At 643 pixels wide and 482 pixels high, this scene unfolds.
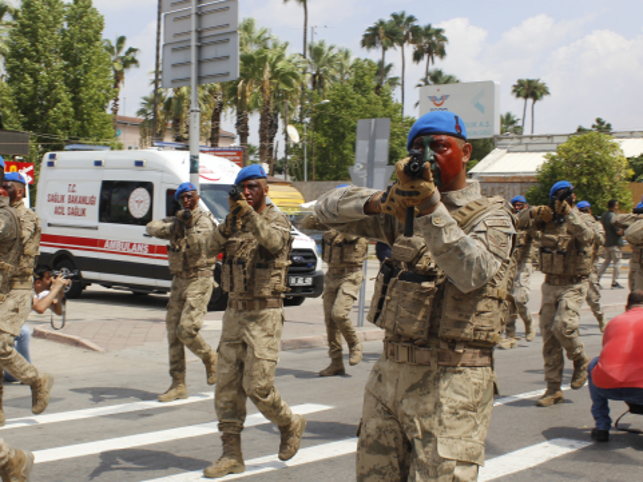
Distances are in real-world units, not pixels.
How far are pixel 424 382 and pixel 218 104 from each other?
38.7 metres

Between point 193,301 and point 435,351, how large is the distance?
473 centimetres

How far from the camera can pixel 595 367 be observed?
21.5 ft

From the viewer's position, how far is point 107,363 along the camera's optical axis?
31.2 feet

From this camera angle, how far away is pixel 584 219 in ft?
28.9

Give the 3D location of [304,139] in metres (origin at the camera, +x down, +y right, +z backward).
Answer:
(-6.66, -1.15, -52.16)

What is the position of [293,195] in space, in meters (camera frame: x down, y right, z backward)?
(-1.55, -0.96, -27.07)

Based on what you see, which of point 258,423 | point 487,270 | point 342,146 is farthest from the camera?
point 342,146

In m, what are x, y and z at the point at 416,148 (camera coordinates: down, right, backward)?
(-0.34, 0.35, -2.97)

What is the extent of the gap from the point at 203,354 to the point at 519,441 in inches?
119

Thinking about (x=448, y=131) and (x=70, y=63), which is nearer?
(x=448, y=131)

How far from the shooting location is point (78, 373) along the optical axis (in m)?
8.92

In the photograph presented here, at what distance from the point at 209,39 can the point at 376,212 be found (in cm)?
816

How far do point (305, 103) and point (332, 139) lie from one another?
3.98 meters

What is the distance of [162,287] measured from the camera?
1371 cm

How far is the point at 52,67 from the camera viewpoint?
34.3m

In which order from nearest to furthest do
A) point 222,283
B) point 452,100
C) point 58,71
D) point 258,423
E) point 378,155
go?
point 222,283 → point 258,423 → point 378,155 → point 58,71 → point 452,100

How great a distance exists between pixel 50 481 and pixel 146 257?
905 cm

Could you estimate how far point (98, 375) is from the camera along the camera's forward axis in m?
8.80

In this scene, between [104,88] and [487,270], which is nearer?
[487,270]

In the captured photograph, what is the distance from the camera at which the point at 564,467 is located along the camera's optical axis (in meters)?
5.85

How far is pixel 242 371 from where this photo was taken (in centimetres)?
539

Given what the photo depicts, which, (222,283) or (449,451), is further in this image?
(222,283)
